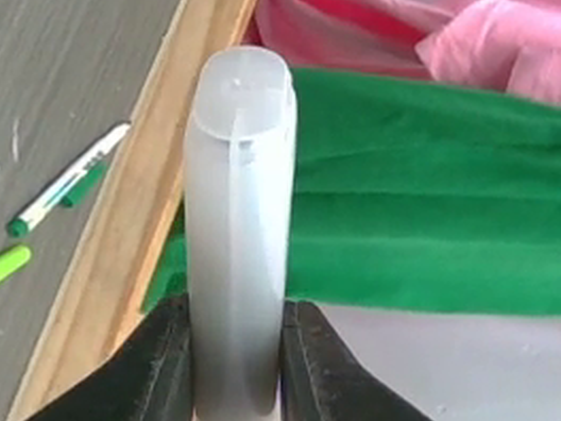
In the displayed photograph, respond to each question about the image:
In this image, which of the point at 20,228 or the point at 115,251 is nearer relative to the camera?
the point at 20,228

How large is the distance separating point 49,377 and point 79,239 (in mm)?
91

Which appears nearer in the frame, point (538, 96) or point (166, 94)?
point (538, 96)

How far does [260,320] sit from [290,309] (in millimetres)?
12

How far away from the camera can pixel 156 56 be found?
1.946ft

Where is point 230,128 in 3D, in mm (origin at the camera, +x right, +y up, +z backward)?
(-6, 10, -102)

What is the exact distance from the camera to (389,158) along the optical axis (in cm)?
50.1

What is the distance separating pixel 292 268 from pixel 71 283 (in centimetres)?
15.8

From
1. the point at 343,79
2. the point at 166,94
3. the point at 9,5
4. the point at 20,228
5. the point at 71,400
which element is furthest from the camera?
the point at 166,94

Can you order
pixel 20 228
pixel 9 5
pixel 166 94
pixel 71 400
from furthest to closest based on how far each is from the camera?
pixel 166 94, pixel 20 228, pixel 9 5, pixel 71 400

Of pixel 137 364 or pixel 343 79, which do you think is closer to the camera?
pixel 137 364

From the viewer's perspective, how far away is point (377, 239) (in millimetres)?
528

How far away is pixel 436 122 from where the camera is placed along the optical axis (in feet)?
1.60

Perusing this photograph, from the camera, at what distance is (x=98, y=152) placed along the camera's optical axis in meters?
0.53

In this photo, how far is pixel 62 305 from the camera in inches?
20.73

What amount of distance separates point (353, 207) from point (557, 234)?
12.1cm

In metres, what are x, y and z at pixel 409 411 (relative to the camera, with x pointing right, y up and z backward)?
(0.014, -0.022, -0.092)

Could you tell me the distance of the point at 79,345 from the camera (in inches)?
20.19

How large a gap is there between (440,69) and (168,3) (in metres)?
0.20

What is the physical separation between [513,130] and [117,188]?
0.26 meters

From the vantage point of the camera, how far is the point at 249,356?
125 mm

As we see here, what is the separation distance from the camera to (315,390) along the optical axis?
0.320ft

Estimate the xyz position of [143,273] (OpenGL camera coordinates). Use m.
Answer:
(-0.088, -0.040, -0.529)
